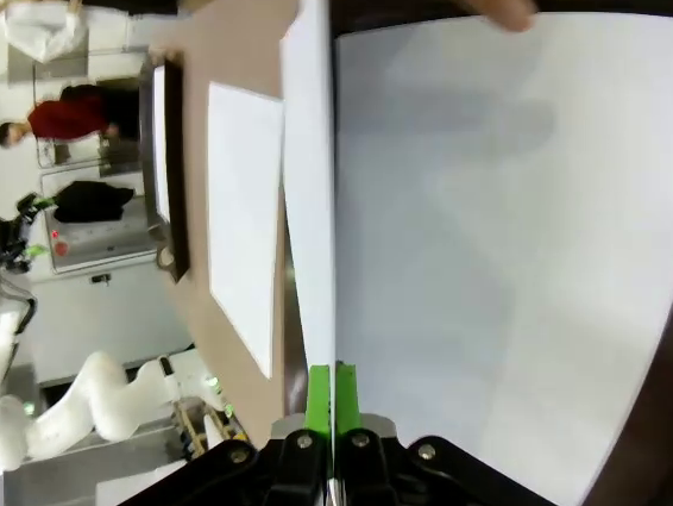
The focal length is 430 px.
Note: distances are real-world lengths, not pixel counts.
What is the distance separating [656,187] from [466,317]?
0.356ft

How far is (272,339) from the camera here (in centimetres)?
43.1

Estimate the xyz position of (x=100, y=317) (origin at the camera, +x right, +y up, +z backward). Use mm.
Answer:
(-2574, -695, -4165)

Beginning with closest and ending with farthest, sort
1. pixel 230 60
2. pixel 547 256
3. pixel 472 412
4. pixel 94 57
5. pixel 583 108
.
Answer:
pixel 583 108, pixel 547 256, pixel 472 412, pixel 230 60, pixel 94 57

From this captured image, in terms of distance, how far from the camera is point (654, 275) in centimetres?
11.6

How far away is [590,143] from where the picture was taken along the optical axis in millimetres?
130

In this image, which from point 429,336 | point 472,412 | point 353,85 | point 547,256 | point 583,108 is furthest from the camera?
point 353,85

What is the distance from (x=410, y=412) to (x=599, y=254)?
0.15 m

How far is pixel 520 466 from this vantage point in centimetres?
17.4

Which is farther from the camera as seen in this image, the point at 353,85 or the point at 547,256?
the point at 353,85

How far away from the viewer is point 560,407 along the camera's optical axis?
0.15 metres

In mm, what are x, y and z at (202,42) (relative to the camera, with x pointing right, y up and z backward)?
(-172, 273, -491)

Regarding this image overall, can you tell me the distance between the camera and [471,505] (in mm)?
81

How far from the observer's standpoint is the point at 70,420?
0.85 meters

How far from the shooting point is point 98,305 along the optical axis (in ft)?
13.51

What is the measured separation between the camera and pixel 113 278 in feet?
13.48

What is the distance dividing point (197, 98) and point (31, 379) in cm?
498.2

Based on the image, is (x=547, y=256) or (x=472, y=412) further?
(x=472, y=412)

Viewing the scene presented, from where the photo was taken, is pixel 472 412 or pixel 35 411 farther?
pixel 35 411

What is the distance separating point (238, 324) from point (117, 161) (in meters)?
3.88

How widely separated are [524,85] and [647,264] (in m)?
0.08

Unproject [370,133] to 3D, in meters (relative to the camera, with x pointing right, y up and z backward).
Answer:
(0.019, 0.068, -0.237)

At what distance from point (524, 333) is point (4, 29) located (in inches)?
96.90
